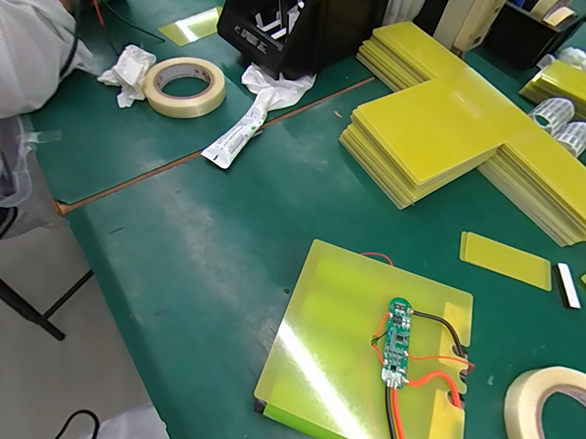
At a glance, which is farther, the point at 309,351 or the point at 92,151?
the point at 92,151

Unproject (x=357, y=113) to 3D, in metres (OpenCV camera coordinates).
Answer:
(0.084, -0.139, 0.409)

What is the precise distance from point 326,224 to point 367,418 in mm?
209

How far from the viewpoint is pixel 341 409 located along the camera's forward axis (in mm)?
219

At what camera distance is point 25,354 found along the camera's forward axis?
3.010 feet

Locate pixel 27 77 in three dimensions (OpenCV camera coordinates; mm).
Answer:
(-309, -166, 366)

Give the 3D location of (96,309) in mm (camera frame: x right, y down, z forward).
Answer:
(-590, 270, 940)

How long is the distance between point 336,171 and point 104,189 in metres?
0.287

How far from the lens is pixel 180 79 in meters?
0.489

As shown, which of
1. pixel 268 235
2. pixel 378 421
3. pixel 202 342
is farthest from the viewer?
pixel 268 235

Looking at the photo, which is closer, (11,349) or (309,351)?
(309,351)

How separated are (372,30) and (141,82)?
372 millimetres

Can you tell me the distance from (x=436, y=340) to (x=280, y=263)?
0.168 metres

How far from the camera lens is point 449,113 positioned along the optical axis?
42.0 cm

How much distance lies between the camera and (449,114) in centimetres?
42.0

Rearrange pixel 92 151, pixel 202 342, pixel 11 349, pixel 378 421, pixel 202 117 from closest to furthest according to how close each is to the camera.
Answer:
pixel 378 421 → pixel 202 342 → pixel 92 151 → pixel 202 117 → pixel 11 349

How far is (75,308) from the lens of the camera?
926 millimetres

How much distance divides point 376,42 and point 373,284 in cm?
44.3

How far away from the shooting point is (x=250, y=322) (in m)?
0.312

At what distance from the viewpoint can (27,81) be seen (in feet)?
1.212

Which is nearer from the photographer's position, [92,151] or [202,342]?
[202,342]

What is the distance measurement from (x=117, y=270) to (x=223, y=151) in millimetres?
184

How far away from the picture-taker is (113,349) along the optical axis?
3.193ft
